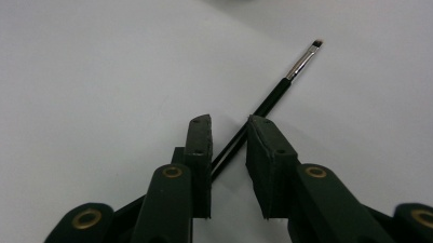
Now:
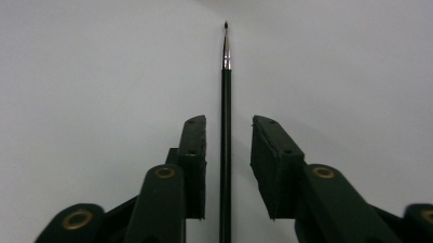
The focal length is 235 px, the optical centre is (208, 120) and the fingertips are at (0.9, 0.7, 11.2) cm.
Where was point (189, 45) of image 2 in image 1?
[211, 60]
